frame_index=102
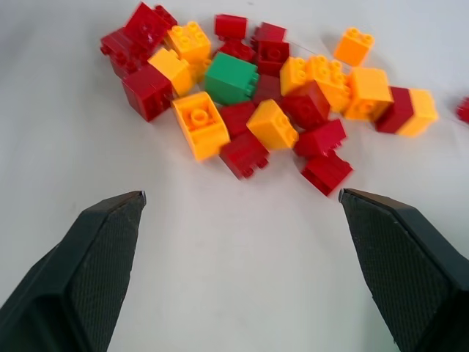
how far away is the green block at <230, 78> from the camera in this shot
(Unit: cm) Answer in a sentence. I'd say 23.5 centimetres.
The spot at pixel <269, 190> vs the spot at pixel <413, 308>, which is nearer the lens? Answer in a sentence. That's the spot at pixel <413, 308>.
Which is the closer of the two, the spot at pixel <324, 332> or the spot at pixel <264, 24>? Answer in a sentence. The spot at pixel <324, 332> is closest.
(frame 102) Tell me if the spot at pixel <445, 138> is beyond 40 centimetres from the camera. No.
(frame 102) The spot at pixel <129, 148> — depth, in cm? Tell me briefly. Close to 23.8 centimetres.
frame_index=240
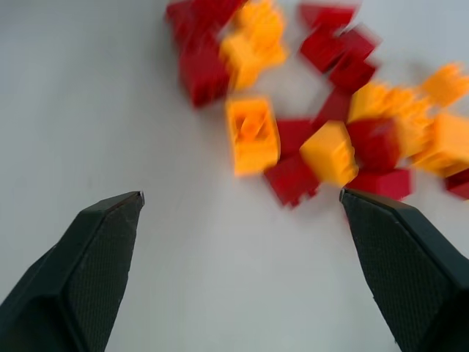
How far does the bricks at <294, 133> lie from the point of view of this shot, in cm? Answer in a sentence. Its depth is about 19.8 centimetres.
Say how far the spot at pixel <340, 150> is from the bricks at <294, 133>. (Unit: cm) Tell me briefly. 3.4 centimetres or so.
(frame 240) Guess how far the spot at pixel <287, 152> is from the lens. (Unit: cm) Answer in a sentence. It's roughly 19.3 centimetres from the lens.
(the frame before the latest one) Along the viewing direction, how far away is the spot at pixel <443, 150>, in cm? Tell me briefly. 26.2 centimetres from the camera.
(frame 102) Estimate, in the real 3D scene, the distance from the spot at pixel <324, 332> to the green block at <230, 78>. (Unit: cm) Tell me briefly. Approximately 19.9 centimetres.
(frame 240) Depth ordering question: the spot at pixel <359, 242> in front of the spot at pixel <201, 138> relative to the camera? Yes.
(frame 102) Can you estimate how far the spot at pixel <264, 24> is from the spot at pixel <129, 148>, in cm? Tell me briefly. Around 17.6 centimetres.
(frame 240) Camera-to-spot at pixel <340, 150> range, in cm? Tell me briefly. 17.7 centimetres, roughly.
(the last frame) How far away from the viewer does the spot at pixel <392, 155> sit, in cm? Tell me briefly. 18.4 centimetres.
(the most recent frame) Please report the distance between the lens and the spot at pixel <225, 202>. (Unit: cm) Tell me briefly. Looks like 19.8 centimetres.
